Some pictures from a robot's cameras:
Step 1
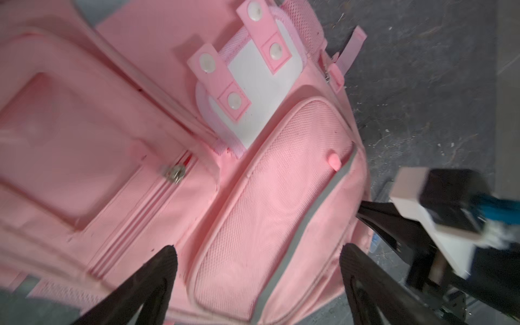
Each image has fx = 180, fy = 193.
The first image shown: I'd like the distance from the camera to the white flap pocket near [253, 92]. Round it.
16 cm
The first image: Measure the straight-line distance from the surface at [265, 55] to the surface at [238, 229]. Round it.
15 cm
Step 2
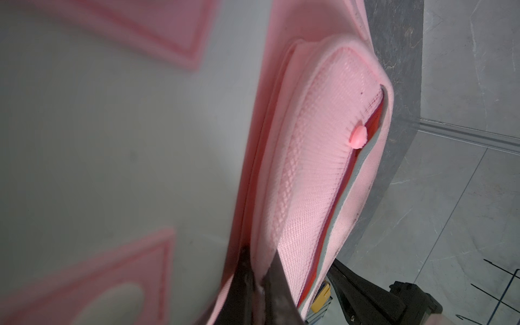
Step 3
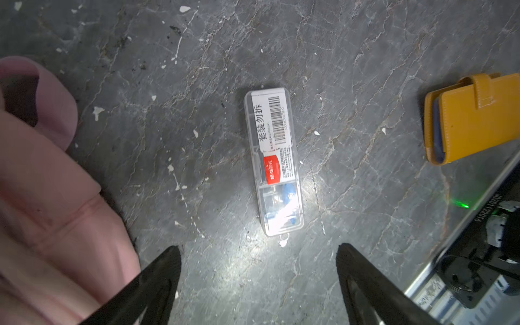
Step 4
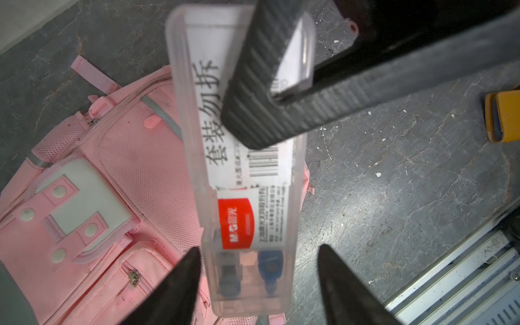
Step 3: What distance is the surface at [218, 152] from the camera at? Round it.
17 cm
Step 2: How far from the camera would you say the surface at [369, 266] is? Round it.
69 cm
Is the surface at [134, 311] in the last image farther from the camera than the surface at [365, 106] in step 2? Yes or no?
no
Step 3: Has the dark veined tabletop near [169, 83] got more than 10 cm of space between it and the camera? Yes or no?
yes
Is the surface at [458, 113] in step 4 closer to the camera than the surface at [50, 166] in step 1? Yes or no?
no
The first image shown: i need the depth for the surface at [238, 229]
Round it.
16 cm
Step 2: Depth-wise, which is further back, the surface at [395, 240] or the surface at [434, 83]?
the surface at [395, 240]
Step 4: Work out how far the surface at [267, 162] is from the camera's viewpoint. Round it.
6 cm
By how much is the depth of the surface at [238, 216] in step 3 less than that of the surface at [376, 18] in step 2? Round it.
6 cm
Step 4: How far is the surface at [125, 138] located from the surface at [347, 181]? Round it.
33 cm
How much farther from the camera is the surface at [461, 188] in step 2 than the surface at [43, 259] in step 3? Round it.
50 cm
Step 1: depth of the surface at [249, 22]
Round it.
15 cm
